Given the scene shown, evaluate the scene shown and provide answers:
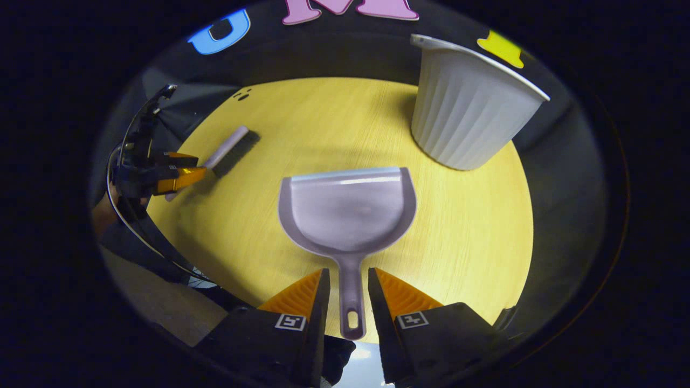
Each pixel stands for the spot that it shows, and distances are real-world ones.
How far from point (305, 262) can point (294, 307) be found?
15.3 cm

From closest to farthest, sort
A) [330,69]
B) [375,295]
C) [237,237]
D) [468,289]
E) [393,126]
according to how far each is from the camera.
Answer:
[375,295], [468,289], [237,237], [393,126], [330,69]

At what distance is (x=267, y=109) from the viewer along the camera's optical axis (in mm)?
429

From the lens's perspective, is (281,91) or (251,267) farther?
(281,91)

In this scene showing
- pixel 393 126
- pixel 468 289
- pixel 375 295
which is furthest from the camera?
pixel 393 126

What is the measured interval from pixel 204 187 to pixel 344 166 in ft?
1.12

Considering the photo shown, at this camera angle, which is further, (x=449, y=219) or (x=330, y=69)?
(x=330, y=69)

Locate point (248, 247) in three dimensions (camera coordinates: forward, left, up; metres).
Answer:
(0.247, 0.165, -0.095)

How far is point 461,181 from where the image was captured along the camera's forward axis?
0.872ft

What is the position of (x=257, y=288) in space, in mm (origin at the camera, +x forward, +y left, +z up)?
(216, 143, -165)

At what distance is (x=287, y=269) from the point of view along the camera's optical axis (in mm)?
229

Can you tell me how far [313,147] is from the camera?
32.2 centimetres

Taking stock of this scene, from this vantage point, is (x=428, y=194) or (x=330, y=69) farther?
(x=330, y=69)

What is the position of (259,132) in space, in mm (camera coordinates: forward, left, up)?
(373, 223, 191)

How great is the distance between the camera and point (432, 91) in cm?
17.4

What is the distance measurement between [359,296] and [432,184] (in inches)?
9.06

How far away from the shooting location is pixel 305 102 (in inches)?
16.09

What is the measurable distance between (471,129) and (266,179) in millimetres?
355

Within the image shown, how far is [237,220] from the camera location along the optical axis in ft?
0.88

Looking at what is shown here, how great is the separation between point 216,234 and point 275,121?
1.119 ft

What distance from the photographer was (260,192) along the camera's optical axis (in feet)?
0.95

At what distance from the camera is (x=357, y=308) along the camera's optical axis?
124 mm
